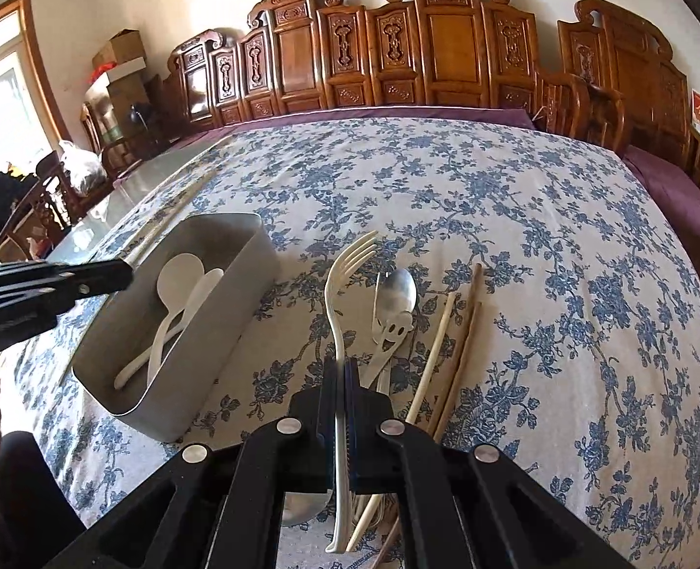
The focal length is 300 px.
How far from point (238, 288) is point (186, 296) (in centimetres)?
7.8

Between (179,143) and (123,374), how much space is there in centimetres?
172.6

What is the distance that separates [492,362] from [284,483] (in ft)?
0.55

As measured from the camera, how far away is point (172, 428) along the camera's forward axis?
6.53 inches

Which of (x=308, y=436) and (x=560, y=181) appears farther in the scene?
(x=560, y=181)

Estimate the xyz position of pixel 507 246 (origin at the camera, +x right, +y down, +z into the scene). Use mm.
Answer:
(151, -37, 259)

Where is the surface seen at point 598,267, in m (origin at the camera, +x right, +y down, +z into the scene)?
(0.245, -0.019, 0.221)

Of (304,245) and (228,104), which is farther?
(228,104)

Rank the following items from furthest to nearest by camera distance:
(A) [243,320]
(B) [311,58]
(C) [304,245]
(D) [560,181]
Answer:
(B) [311,58] > (D) [560,181] > (C) [304,245] > (A) [243,320]

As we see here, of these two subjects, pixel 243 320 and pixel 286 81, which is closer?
pixel 243 320

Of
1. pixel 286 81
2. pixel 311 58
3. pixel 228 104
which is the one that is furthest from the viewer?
pixel 228 104

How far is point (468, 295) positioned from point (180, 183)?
0.59m

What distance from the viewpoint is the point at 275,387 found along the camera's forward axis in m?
0.20

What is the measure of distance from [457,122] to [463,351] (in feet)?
1.72

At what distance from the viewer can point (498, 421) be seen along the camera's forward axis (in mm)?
156

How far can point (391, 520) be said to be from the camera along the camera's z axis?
4.99 inches

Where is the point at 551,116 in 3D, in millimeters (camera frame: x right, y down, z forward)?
(629, -526, 670)

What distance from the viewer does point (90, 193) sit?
1.24 metres

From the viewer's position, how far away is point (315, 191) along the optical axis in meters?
0.37

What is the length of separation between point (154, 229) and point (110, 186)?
1.54m

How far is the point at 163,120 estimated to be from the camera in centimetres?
151.3

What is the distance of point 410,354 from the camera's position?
0.658 feet

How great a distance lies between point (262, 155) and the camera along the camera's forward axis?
0.54 metres
